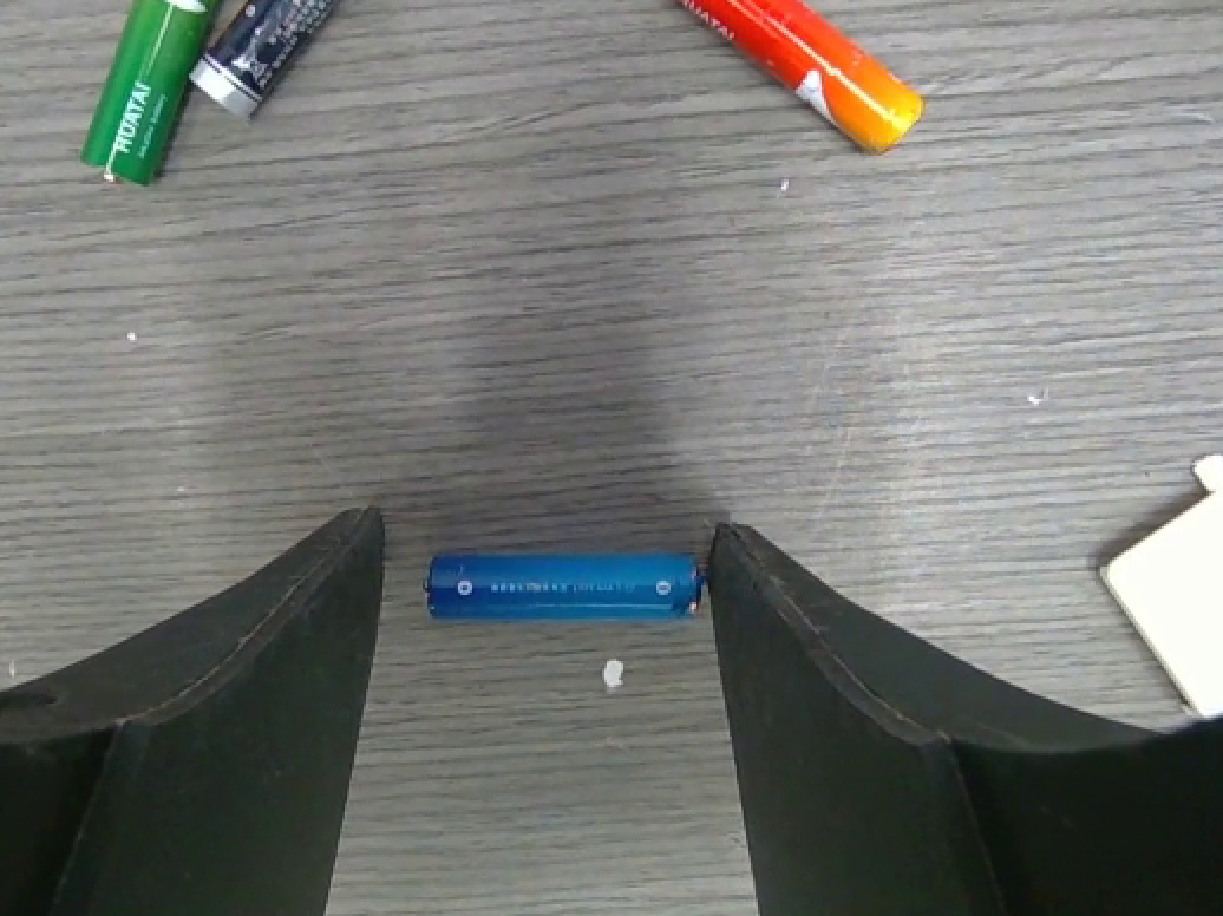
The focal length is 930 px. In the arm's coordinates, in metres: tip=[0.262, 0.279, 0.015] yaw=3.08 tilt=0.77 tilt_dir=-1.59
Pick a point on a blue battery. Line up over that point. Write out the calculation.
Blue battery: pixel (565, 584)
Where the gripper would land: (543, 544)
Gap right in the image: about 0.004 m
Gap up in the image: about -0.004 m
Image right, in the arm's axes = (cos(yaw), sin(yaw)) = (cos(3.08), sin(3.08)) = (-0.998, 0.062)
Image up, in the arm's axes = (-sin(yaw), cos(yaw)) = (-0.062, -0.998)
Move = gap right * image right + gap up * image up = 0.004 * (-0.998, 0.062) + (-0.004) * (-0.062, -0.998) = (-0.004, 0.004) m
Target = tip + move = (0.262, 0.279) + (-0.004, 0.004) = (0.258, 0.283) m
Distance to move = sqrt((-0.004)^2 + 0.004^2) = 0.006 m
Lined up before moving (within 0.02 m)? 0.006 < 0.02, so yes
